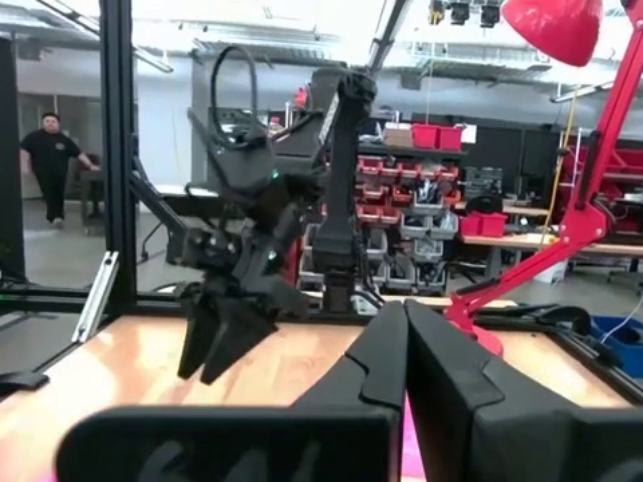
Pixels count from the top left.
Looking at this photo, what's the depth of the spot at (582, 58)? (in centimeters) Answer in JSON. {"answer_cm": 46.8}
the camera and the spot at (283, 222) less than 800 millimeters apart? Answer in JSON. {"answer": true}
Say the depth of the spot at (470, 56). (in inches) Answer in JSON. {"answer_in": 181.5}
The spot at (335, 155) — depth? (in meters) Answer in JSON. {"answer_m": 0.692}
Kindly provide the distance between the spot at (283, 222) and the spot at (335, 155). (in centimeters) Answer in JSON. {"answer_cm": 26.8}
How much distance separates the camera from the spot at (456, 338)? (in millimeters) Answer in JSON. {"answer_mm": 78}
